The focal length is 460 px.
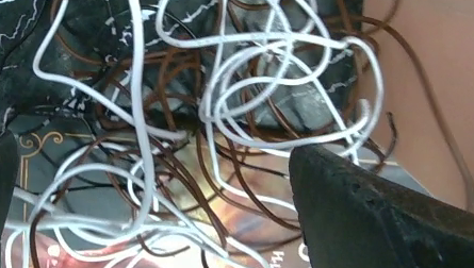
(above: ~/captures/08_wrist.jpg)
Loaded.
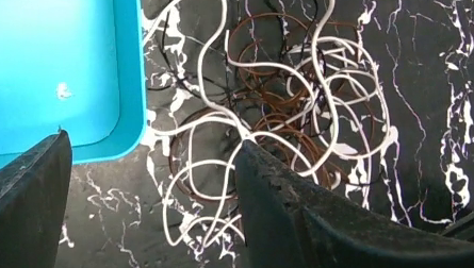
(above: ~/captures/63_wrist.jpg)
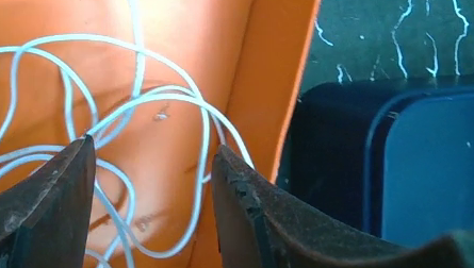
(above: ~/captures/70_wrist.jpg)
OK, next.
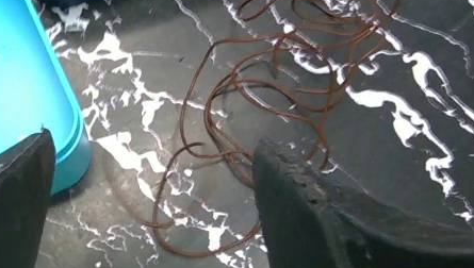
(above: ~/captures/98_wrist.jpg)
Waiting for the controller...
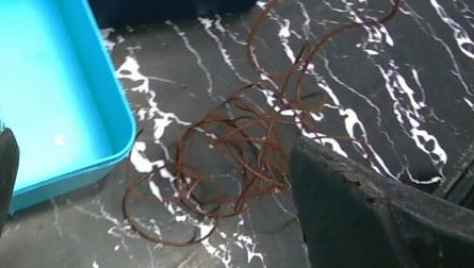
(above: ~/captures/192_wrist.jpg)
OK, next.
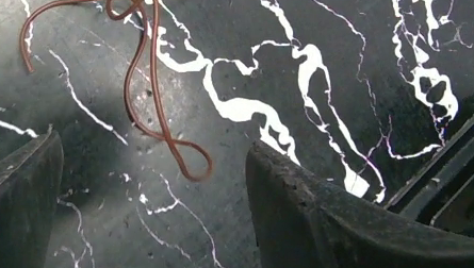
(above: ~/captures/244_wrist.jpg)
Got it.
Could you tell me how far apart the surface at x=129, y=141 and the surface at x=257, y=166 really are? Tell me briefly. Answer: Best guess: 4 inches.
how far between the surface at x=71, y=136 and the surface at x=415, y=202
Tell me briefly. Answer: About 8 inches.
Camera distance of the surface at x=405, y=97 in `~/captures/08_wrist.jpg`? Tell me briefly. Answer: Maybe 7 inches.
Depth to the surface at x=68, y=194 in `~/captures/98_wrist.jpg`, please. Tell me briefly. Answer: The surface at x=68, y=194 in `~/captures/98_wrist.jpg` sits about 10 inches away.
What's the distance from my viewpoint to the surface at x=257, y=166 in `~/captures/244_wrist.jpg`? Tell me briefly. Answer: I'd estimate 5 inches.
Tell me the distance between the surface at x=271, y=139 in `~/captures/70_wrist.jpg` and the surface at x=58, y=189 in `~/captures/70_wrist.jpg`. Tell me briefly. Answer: They're about 4 inches apart.
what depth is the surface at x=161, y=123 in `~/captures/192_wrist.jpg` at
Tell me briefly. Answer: About 14 inches.
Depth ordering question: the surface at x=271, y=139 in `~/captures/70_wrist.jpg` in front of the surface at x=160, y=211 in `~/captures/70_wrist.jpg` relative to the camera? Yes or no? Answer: yes
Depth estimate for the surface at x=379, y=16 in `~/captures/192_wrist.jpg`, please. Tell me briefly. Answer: The depth is 20 inches.
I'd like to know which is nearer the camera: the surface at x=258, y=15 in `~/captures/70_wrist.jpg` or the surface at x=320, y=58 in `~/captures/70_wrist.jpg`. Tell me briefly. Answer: The surface at x=258, y=15 in `~/captures/70_wrist.jpg` is nearer.
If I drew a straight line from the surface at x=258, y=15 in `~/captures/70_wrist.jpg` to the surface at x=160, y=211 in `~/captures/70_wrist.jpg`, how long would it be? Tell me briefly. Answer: They're about 4 inches apart.
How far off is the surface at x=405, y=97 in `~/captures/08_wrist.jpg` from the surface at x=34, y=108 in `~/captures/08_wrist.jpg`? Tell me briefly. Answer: I'd say 5 inches.
